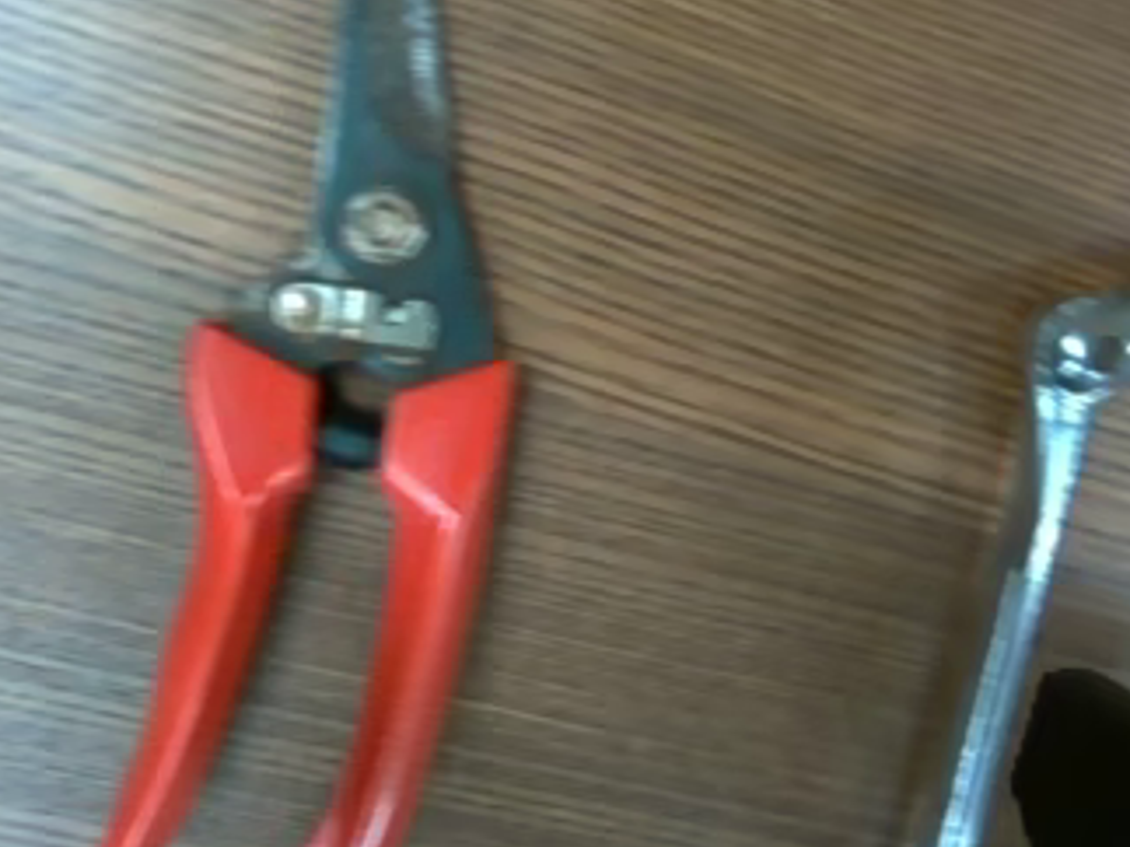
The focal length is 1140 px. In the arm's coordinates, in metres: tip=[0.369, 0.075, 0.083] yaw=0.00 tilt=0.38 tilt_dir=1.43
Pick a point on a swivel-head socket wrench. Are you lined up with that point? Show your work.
Swivel-head socket wrench: at (1110, 337)
Spot straight below the gripper: (459, 502)
Offset right in the picture ≈ 0.105 m
Offset up in the picture ≈ 0.025 m
Picture right, in the arm's axes = (cos(yaw), sin(yaw)) = (cos(0.00), sin(0.00)) = (1.000, 0.000)
Picture up, in the arm's axes = (-sin(yaw), cos(yaw)) = (0.000, 1.000)
Move = offset right × picture right + offset up × picture up = 0.105 × (1.000, 0.000) + 0.025 × (0.000, 1.000) = (0.105, 0.025) m
New position = tip + move = (0.369, 0.075) + (0.105, 0.025) = (0.474, 0.100) m
Length of the move = √(0.105² + 0.025²) = 0.108 m
Lined up (within 0.02 m)? 0.108 ≥ 0.02, so no
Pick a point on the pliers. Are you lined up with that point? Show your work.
Pliers: at (348, 369)
Spot straight below the gripper: (459, 502)
Offset right in the picture ≈ -0.017 m
Offset up in the picture ≈ 0.019 m
Picture right, in the arm's axes = (cos(yaw), sin(yaw)) = (cos(0.00), sin(0.00)) = (1.000, 0.000)
Picture up, in the arm's axes = (-sin(yaw), cos(yaw)) = (0.000, 1.000)
Move = offset right × picture right + offset up × picture up = -0.017 × (1.000, 0.000) + 0.019 × (0.000, 1.000) = (-0.017, 0.019) m
New position = tip + move = (0.369, 0.075) + (-0.017, 0.019) = (0.352, 0.094) m
Length of the move = √((-0.017)² + 0.019²) = 0.025 m
Lined up (within 0.02 m)? 0.025 ≥ 0.02, so no
